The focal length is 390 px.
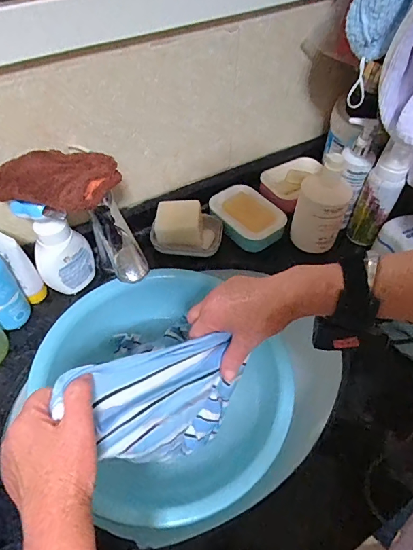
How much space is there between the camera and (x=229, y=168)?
2.345ft

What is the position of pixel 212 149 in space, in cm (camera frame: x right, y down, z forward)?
(1.1, -21.5, 66.9)

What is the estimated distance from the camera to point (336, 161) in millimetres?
543

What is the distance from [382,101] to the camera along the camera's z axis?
49.0 cm

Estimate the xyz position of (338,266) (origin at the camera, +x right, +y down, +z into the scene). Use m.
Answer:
(0.125, -0.008, 0.370)

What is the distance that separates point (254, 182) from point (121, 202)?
262 millimetres

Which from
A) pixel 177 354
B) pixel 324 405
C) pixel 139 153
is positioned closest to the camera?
pixel 177 354

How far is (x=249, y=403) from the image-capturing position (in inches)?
22.30

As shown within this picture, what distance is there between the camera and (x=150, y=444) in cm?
41.2

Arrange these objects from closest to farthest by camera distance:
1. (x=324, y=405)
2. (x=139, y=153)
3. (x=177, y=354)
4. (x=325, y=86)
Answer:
(x=177, y=354), (x=324, y=405), (x=139, y=153), (x=325, y=86)

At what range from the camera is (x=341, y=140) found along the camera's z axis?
68.0 cm

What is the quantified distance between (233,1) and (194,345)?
1.514 feet

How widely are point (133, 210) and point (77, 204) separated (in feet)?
0.75

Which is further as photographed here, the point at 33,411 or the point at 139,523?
the point at 139,523

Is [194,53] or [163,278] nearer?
[194,53]

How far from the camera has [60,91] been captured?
479 millimetres

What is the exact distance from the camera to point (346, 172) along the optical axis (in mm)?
607

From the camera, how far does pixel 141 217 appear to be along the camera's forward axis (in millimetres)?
677

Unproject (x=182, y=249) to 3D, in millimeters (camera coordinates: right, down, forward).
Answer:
(-39, -42, 642)

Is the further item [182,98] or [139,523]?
[182,98]

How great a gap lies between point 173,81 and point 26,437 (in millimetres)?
466

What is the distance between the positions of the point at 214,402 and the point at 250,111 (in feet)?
1.52

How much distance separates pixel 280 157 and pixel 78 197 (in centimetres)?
44.0
